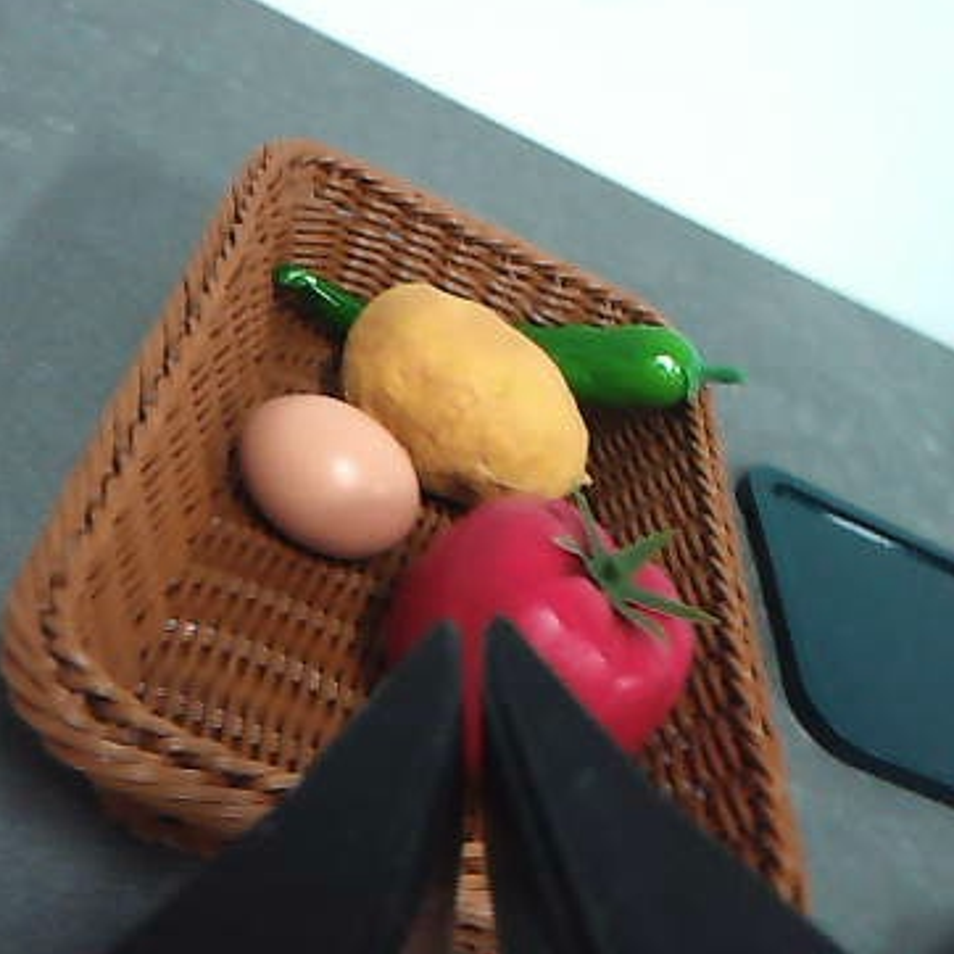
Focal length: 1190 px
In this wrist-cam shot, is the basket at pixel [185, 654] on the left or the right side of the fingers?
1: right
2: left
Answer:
2
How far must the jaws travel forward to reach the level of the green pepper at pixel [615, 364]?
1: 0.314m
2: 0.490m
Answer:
1
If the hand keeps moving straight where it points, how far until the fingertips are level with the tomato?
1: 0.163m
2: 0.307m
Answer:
1
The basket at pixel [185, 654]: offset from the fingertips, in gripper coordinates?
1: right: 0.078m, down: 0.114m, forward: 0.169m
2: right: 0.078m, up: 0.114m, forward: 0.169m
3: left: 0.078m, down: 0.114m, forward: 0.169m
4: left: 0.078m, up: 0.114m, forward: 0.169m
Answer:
3
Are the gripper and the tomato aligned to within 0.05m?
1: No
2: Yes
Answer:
1
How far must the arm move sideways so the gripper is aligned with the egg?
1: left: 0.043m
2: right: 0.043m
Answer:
1
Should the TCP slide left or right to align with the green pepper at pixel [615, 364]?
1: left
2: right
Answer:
2
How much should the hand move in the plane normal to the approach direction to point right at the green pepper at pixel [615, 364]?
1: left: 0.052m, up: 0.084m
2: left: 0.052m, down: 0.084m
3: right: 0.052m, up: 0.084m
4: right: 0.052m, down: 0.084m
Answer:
4
